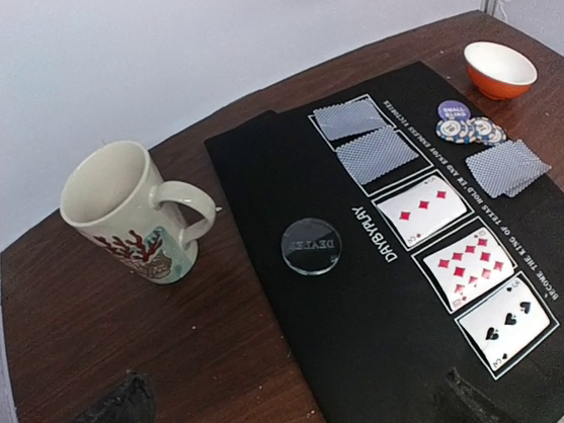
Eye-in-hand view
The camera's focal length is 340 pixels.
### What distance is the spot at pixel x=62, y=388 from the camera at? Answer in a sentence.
Measured from the camera, the spot at pixel x=62, y=388 is 29.5 centimeters away.

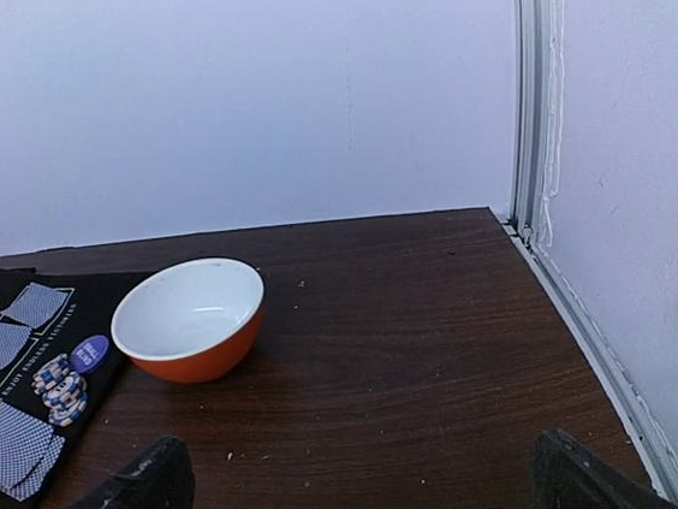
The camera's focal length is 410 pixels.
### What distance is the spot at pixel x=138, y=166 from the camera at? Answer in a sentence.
Measured from the camera, the spot at pixel x=138, y=166 is 47.1 centimeters away.

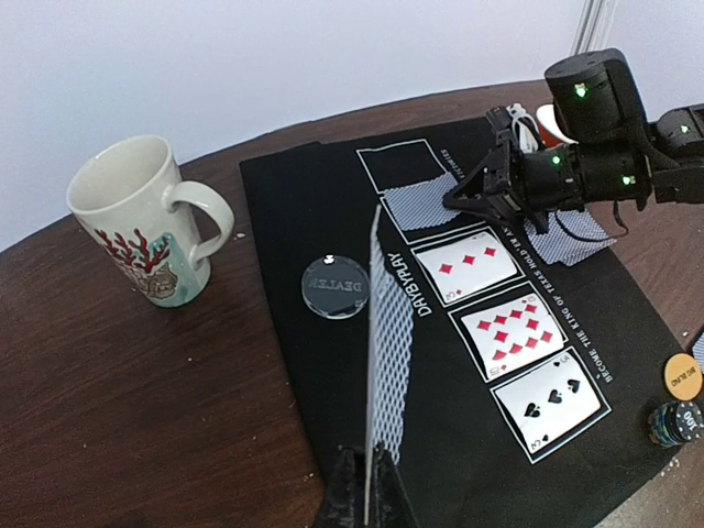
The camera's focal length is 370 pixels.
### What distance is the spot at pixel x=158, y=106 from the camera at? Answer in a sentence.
Measured from the camera, the spot at pixel x=158, y=106 is 38.7 centimeters away.

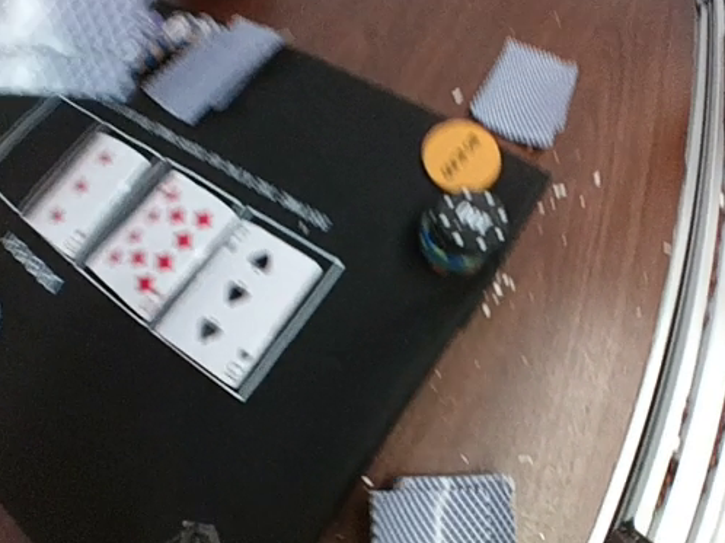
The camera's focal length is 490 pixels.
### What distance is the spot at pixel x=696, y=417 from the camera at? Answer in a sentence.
Measured from the camera, the spot at pixel x=696, y=417 is 23.7 centimeters away.

